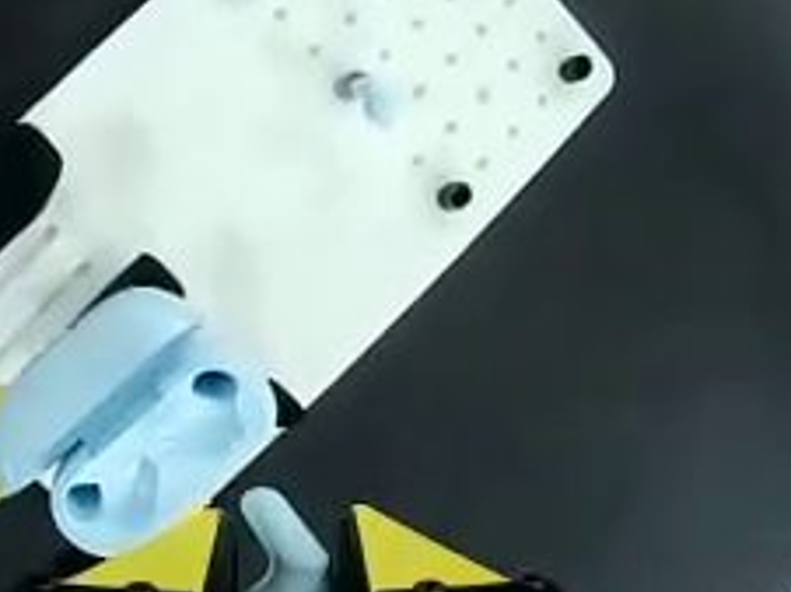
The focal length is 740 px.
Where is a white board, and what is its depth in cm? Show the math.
Position in the image: (222, 141)
Edge pixels: (109, 40), (387, 332)
Size in the image = sqrt((387 - 109)^2 + (332 - 40)^2) = 403 px
Real size: about 15.8 cm
Depth = focal length * real size / size in the image = 740 * 15.8 / 403 = 29.0 cm
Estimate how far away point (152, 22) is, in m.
0.272
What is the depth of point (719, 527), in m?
0.344
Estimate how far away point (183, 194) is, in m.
0.277
